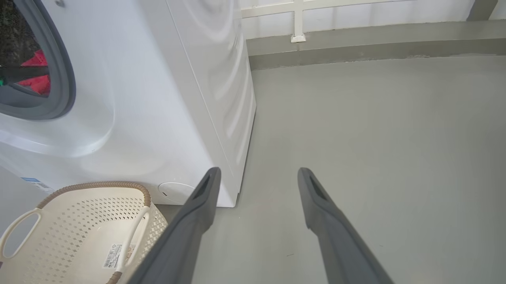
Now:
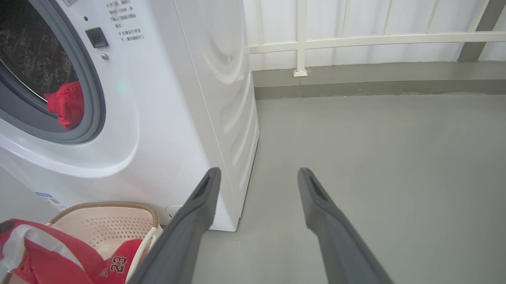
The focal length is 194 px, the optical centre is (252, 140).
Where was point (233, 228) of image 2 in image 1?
[232, 204]
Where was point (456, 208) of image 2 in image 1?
[467, 173]
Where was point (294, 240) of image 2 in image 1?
[296, 213]
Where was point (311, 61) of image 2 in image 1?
[309, 26]
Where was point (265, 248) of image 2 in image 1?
[266, 222]
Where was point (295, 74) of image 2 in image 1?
[292, 39]
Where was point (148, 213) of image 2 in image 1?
[139, 192]
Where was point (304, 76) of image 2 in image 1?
[303, 41]
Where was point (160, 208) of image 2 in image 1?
[152, 185]
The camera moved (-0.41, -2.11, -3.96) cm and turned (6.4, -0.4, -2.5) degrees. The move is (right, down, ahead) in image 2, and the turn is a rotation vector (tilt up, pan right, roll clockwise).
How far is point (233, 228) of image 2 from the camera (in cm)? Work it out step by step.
In image 1: (232, 204)
Lens distortion: small
Corrected for the turn = (232, 204) rotated by (-6.4, 0.4, 2.5) degrees = (229, 228)
Parallax in x = 229 - 233 = -4 px, too small to triangulate
Estimated depth ≈ 45.0 cm
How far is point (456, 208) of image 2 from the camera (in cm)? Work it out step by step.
In image 1: (467, 173)
Lens distortion: too large to triangulate
Estimated depth ≈ 43.9 cm
